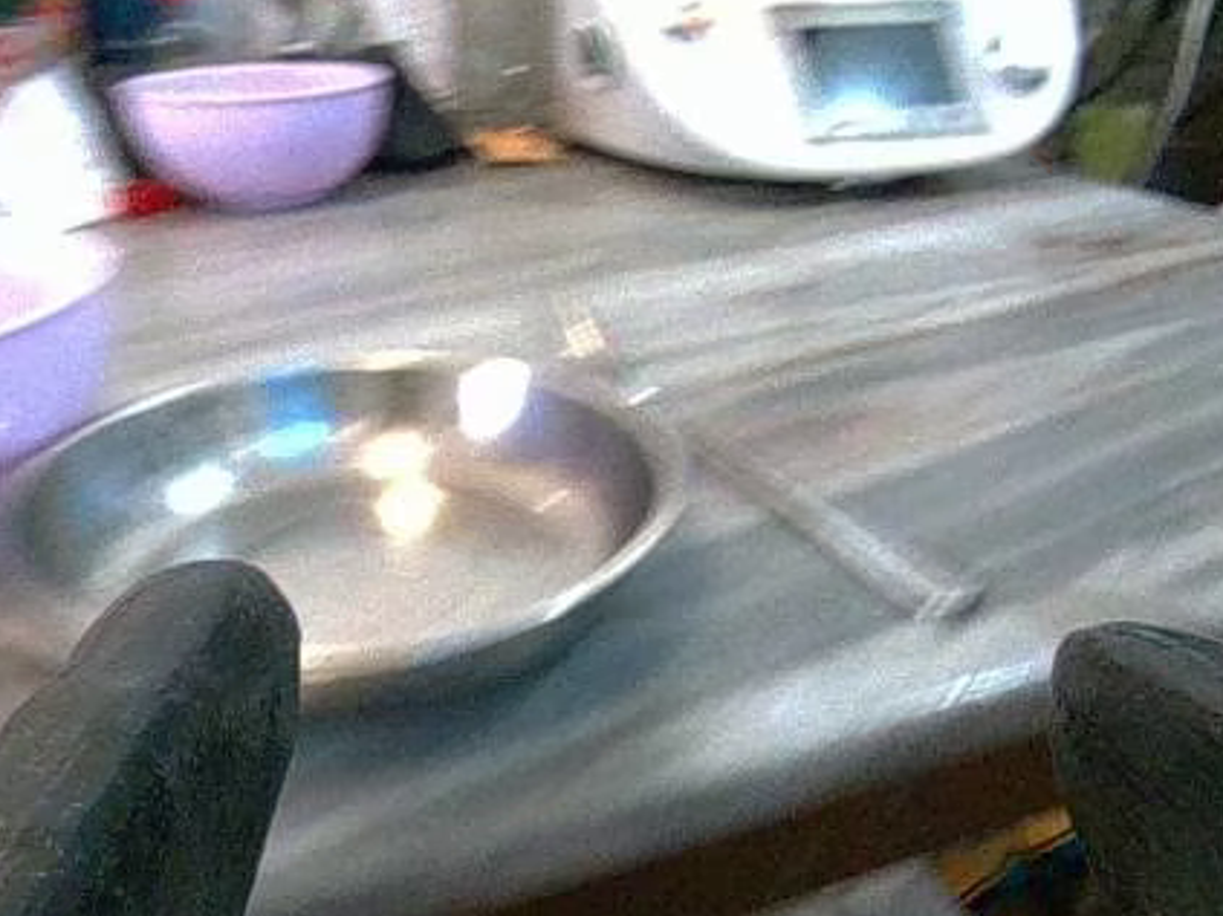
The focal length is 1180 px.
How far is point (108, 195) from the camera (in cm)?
63.9
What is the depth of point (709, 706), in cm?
25.9
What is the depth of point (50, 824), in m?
0.06
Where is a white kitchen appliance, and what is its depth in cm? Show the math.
Location: (799, 30)
Edge pixels: (559, 30), (1076, 30)
Apparent span = 1076 − 559 = 517 px
Physical span ≈ 30.5 cm
Depth = focal length × physical span / apparent span = 1180 × 30.5 / 517 = 69.6 cm
